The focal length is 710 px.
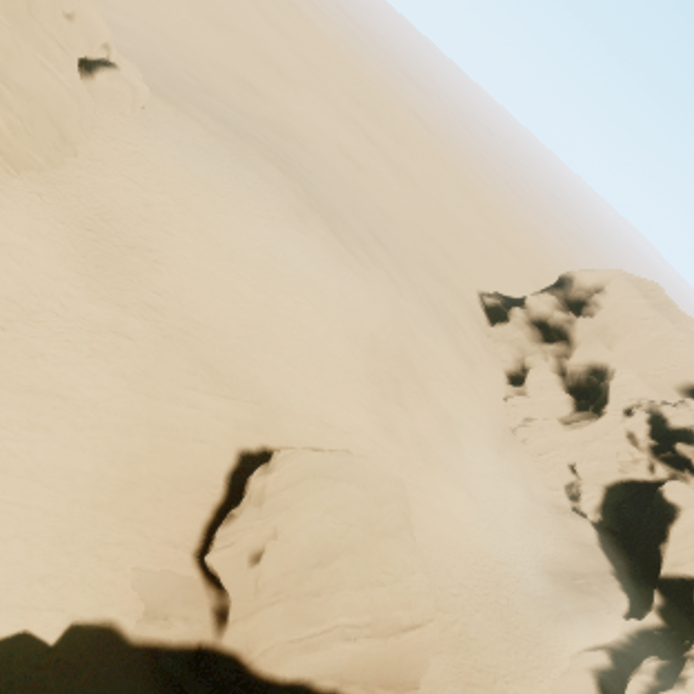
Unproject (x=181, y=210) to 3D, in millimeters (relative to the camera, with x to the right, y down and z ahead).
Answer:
(-7389, -5929, 35929)

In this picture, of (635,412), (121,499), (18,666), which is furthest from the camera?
(635,412)

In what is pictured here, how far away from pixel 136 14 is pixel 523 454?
66207mm

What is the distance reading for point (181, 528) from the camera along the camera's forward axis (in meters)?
25.0

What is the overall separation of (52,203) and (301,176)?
109 ft

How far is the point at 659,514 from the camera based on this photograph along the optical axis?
48156 millimetres

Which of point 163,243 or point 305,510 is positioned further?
point 163,243

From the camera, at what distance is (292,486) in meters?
25.1

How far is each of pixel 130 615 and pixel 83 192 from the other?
18.0m

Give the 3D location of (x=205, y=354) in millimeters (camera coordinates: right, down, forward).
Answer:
(-5655, 579, 30815)

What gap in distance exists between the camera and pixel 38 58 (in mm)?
32333

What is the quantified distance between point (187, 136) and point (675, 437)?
42.8m

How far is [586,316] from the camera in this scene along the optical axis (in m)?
76.7

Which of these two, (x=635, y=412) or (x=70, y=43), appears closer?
(x=70, y=43)

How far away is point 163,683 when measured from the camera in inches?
838

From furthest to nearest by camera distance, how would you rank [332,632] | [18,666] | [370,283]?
[370,283] → [332,632] → [18,666]

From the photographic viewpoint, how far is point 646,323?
242 ft

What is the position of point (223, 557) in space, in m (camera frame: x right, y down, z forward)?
(-4.09, 7.17, 23.75)

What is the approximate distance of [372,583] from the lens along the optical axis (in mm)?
24322

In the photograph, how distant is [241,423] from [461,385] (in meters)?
27.5

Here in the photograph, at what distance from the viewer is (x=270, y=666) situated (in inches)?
846

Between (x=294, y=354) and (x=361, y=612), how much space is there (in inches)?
595
